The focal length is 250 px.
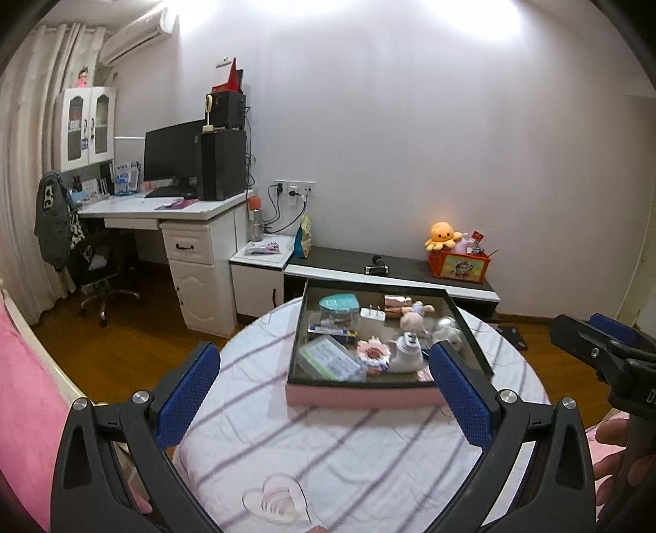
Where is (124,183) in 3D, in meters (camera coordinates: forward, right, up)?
(1.521, -1.627, 0.709)

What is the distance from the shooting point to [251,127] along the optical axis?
4.246 ft

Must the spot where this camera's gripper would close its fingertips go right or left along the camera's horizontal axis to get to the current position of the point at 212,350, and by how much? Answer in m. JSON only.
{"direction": "left", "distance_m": 0.047}

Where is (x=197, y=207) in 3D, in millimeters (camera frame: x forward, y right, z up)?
(1087, -596, 301)

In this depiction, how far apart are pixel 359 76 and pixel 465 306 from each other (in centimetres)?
138.1

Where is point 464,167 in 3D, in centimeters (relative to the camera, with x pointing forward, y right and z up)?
(120.6, 82.3, 59.4)

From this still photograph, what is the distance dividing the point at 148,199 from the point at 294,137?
0.99 meters

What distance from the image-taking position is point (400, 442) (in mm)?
244

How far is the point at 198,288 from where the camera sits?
3.934 ft

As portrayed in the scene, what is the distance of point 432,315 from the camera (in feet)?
1.55

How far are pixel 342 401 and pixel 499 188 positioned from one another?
1.55 meters

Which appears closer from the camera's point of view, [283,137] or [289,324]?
[289,324]

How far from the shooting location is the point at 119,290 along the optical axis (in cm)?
141.1

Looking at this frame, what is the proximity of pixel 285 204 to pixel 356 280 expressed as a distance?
638mm

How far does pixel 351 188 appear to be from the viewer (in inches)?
54.41

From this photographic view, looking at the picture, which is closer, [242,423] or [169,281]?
[242,423]

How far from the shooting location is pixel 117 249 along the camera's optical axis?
51.38 inches

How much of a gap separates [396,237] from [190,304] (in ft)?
4.09

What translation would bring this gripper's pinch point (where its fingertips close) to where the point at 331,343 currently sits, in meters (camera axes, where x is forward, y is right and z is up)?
(0.224, 0.014, -0.071)

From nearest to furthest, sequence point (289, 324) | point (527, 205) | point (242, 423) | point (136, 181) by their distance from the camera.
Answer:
1. point (242, 423)
2. point (289, 324)
3. point (527, 205)
4. point (136, 181)

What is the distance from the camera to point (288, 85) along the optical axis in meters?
1.16

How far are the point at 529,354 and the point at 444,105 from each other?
1.69 meters

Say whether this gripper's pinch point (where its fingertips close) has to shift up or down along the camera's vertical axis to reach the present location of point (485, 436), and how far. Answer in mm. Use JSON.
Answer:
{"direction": "down", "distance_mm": 17}

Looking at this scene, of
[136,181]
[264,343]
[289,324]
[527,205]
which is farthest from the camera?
[136,181]

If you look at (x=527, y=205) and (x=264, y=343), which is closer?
(x=264, y=343)

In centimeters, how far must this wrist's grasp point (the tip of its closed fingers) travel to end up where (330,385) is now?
16.8

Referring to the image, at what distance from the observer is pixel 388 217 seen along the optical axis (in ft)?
4.66
